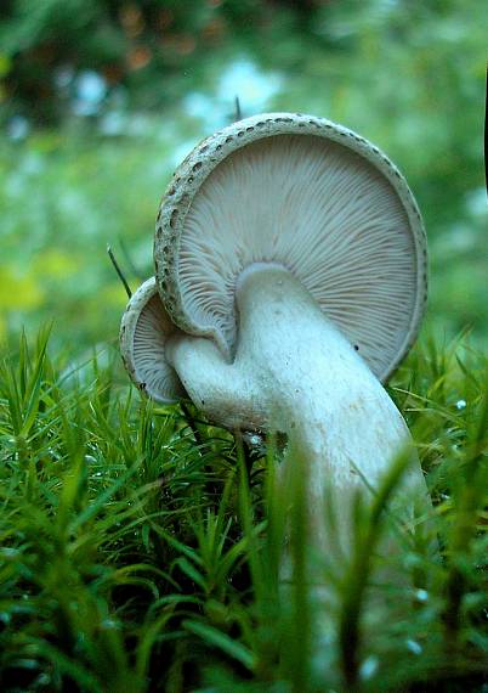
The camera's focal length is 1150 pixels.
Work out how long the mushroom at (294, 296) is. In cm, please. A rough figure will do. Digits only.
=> 11
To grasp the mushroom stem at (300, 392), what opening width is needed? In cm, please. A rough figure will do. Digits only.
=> 3
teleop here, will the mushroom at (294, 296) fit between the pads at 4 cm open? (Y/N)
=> N
